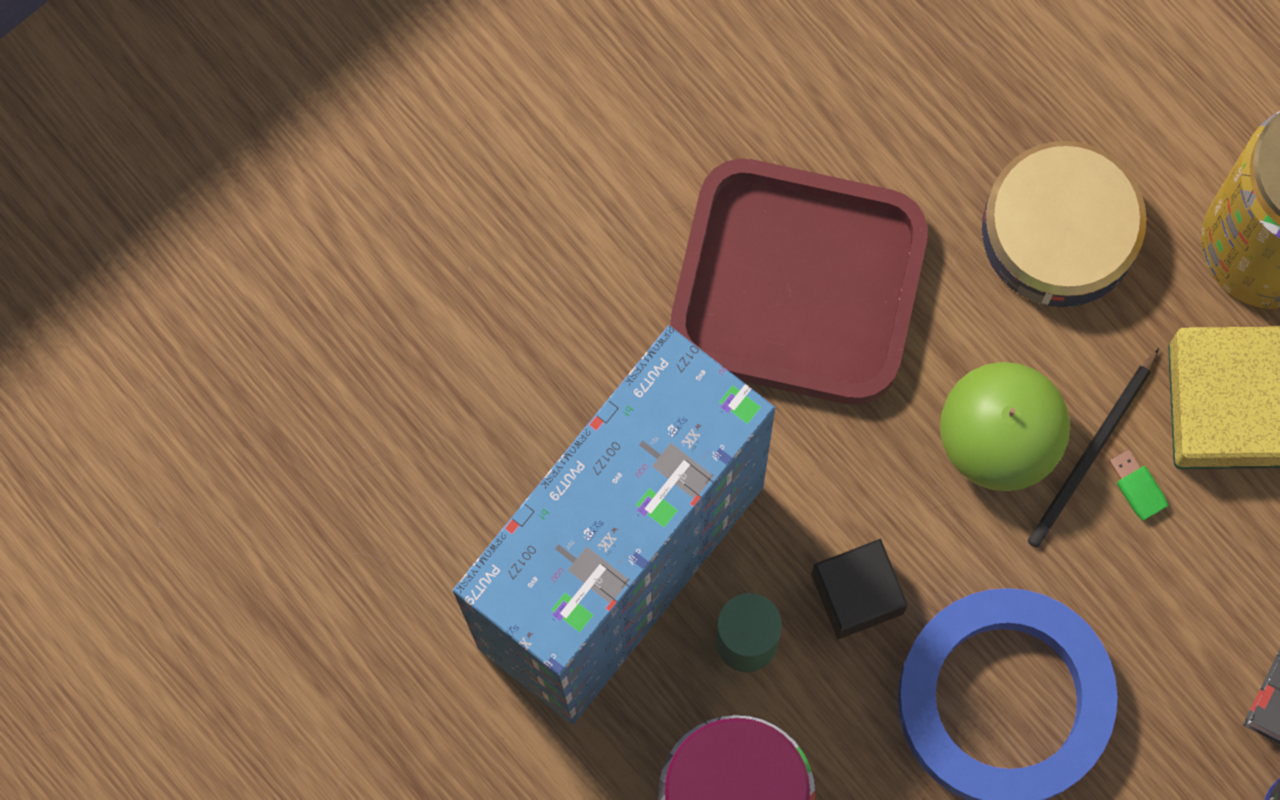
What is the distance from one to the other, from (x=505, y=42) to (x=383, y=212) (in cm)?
11.6

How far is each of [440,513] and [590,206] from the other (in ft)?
0.612

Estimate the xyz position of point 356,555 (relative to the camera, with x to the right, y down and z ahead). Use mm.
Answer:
(-151, 83, 1740)

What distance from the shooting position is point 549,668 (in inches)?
59.84

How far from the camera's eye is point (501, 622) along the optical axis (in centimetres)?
152.1

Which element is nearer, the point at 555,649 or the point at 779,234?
the point at 555,649

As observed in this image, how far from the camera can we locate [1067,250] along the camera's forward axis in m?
1.734

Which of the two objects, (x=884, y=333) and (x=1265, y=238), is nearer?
(x=1265, y=238)

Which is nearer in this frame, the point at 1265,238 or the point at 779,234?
the point at 1265,238

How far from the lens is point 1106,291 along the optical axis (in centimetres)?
175.2

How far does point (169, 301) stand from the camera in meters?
1.769

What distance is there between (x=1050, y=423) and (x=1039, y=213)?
0.394 ft

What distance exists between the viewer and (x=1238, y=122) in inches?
70.26

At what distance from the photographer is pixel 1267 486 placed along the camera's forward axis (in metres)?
1.743

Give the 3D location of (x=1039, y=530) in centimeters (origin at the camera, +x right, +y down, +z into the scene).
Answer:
(21.1, 6.9, 173.2)

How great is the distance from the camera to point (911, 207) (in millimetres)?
1757

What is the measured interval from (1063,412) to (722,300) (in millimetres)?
195
